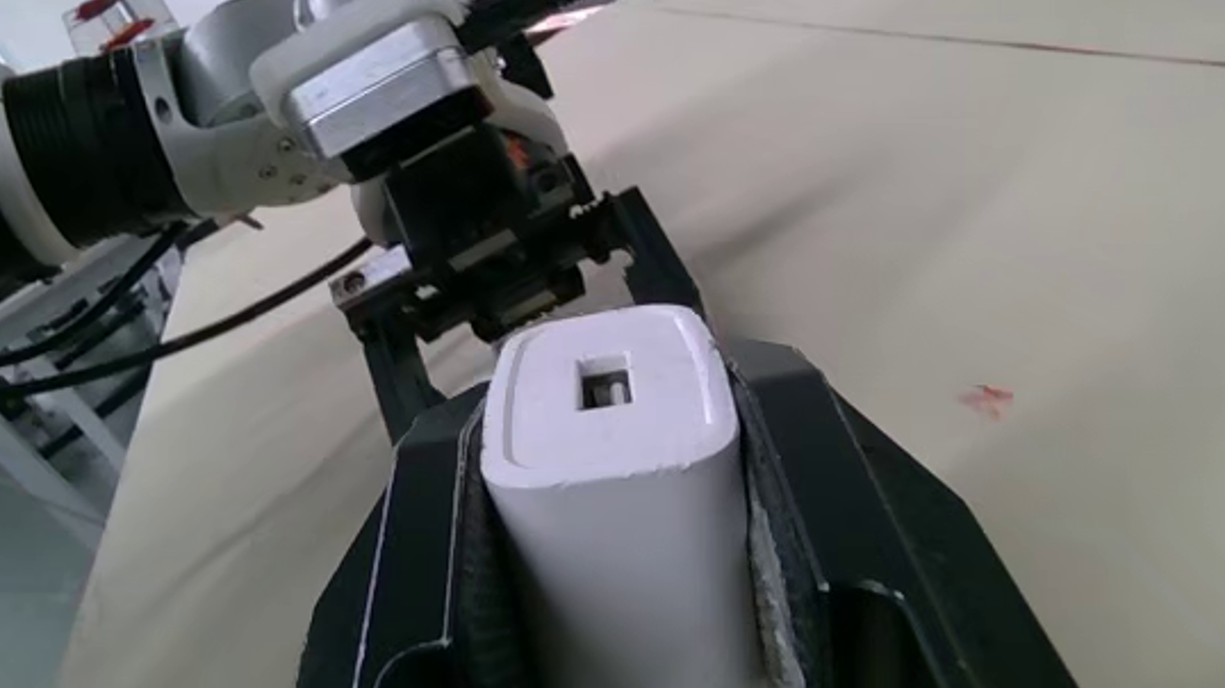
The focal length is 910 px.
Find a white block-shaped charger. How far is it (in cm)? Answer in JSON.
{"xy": [625, 490], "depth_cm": 7.0}
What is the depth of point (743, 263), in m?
0.270
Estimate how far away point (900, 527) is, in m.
0.063
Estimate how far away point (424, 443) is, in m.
0.080
